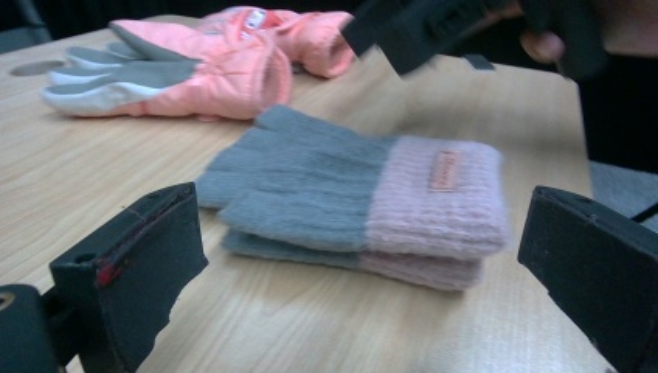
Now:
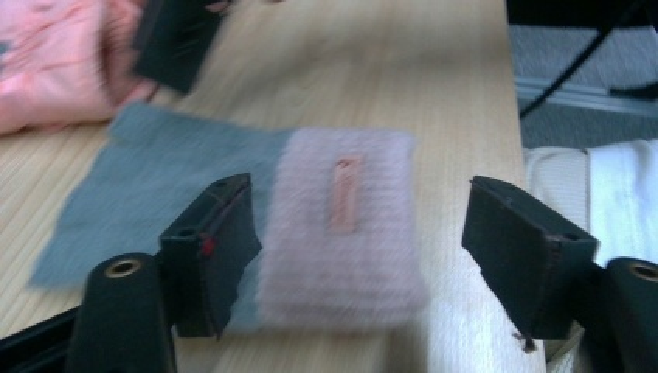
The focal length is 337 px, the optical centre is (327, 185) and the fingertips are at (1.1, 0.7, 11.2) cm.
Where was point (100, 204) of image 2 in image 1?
[243, 159]
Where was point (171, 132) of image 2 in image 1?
[304, 126]
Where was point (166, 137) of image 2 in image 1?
[300, 129]
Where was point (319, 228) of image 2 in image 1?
[422, 188]
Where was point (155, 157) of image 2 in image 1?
[290, 139]
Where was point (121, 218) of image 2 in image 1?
[259, 167]
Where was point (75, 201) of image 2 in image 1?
[223, 156]
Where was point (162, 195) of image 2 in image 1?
[293, 157]
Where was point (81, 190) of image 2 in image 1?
[229, 150]
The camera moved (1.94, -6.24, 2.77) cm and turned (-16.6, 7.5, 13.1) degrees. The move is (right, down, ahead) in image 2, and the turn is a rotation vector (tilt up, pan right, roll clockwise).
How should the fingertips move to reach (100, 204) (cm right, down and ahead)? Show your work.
In image 1: (243, 159)
Lens distortion: small
Corrected for the turn = (243, 159) rotated by (16.6, -7.5, -13.1) degrees = (172, 81)
Disparity in y = 81 - 204 = -123 px
Pixels from centre = 81 - 185 = -104 px
Depth = (focal length · move down - pixels from centre · move ahead) / disparity = (337 · (-6.24) - (-104) · 2.77) / (-123) = (-2102.88 - (-288.08)) / (-123) = -1814.8 / (-123) = 14.8 cm
Right of the camera = (x - centre x) · depth / focal length = (100 - 327) · 14.8 / 337 = -10.0 cm
Down from the camera = (y - centre y) · depth / focal length = (204 - 185) · 14.8 / 337 = 0.8 cm
Offset = (right, down, depth) - fingertips = (-10.0, 0.8, 14.8) - (1.1, 0.7, 11.2) = (-11.1, 0.1, 3.6) cm
Would closing now pinch that exact spot? no
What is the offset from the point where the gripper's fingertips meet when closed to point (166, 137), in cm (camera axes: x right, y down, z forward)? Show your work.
In image 1: (300, 129)
Lens distortion: small
Corrected for the turn = (300, 129) rotated by (16.6, -7.5, -13.1) degrees = (225, 33)
Disparity in y = 33 - 137 = -104 px
Pixels from centre = 33 - 185 = -152 px
Depth = (focal length · move down - pixels from centre · move ahead) / disparity = (337 · (-6.24) - (-152) · 2.77) / (-104) = (-2102.88 - (-421.04)) / (-104) = -1681.84 / (-104) = 16.2 cm
Right of the camera = (x - centre x) · depth / focal length = (166 - 327) · 16.2 / 337 = -7.7 cm
Down from the camera = (y - centre y) · depth / focal length = (137 - 185) · 16.2 / 337 = -2.3 cm
Offset = (right, down, depth) - fingertips = (-7.7, -2.3, 16.2) - (1.1, 0.7, 11.2) = (-8.8, -3.0, 5.0) cm
Would closing now pinch that exact spot? no
